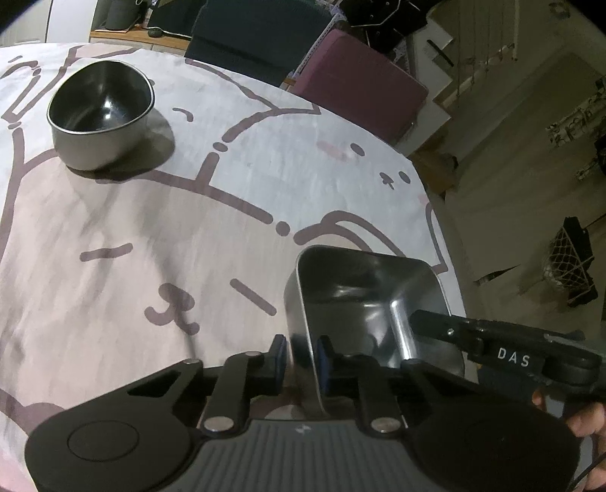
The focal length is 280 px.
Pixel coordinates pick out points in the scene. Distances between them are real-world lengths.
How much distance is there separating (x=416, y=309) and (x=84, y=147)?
27.2 cm

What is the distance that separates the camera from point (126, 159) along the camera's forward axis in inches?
6.87

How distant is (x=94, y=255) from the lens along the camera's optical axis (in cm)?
13.8

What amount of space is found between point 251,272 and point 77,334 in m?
0.120

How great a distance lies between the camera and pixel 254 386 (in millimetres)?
90

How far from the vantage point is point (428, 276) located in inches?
8.22

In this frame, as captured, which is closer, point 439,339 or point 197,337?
point 197,337

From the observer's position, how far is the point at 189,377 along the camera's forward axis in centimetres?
8.1

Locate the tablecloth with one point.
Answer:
(227, 182)

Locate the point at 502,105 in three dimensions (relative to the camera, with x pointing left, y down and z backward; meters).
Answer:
(-1.877, -1.602, -1.784)

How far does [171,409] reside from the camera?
0.203ft

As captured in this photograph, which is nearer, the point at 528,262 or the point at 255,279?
the point at 255,279

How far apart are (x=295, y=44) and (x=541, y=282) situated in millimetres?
2139

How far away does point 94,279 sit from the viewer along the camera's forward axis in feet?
0.435

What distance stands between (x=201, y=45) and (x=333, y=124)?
0.744m

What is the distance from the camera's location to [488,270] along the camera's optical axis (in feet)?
6.564

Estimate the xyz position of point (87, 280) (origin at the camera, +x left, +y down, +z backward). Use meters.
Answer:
(0.125, 0.002, -0.130)

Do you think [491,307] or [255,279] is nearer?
[255,279]
